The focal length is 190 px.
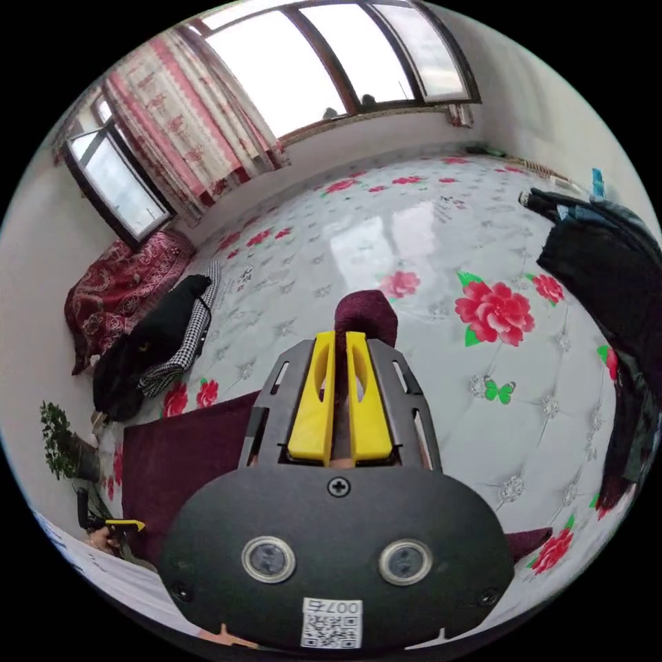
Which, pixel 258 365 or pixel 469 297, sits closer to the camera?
pixel 469 297

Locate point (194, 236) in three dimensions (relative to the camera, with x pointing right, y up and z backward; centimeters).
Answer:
(-118.9, 86.6, -127.8)

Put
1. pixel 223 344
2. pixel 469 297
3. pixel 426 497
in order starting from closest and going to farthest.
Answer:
1. pixel 426 497
2. pixel 469 297
3. pixel 223 344

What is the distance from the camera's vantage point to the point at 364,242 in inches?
19.69

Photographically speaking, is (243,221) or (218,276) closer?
(218,276)

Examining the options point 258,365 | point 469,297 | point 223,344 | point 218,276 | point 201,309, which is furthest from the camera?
point 218,276

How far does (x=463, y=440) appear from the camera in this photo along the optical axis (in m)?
0.195

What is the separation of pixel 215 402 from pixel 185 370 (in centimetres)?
22.1

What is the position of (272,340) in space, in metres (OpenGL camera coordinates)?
(-0.131, -0.005, -0.413)

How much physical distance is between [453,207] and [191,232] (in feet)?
5.978

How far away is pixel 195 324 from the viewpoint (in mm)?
534

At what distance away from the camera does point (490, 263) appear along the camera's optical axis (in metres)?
0.321

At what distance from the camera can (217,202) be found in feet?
3.610

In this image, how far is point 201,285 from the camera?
25.08 inches

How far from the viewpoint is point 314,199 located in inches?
35.25

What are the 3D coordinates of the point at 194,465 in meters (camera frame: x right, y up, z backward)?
(-0.285, -0.261, -0.285)

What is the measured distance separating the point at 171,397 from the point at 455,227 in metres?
0.960

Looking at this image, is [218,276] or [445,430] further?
[218,276]

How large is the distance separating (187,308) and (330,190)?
3.108 feet

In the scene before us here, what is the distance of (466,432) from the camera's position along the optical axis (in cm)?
19.8

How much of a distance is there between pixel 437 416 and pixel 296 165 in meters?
1.580

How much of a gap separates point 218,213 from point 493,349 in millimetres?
1786

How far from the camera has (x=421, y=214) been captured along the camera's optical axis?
50.0 centimetres
